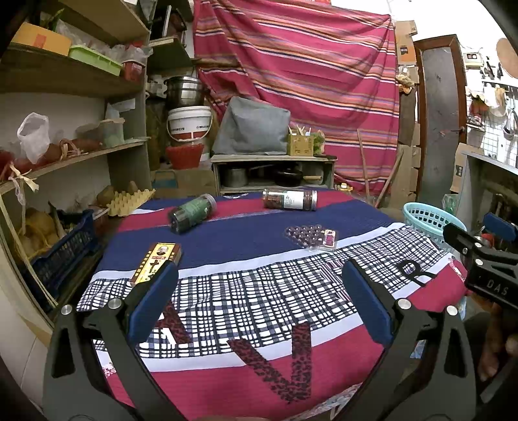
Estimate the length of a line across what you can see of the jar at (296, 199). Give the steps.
Actual size ≈ 14.9 cm
Endpoints: (262, 198), (316, 200)
Apparent size = √((316 - 262)² + (200 - 198)²) = 54 px
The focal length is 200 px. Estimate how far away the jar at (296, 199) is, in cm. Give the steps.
Depth = focal length × actual size / apparent size = 200 × 14.9 / 54 = 55.2 cm
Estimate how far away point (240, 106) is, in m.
1.137
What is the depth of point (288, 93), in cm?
133.9
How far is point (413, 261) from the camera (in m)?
0.303
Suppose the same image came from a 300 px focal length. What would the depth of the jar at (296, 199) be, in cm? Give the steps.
Depth = focal length × actual size / apparent size = 300 × 14.9 / 54 = 82.8 cm
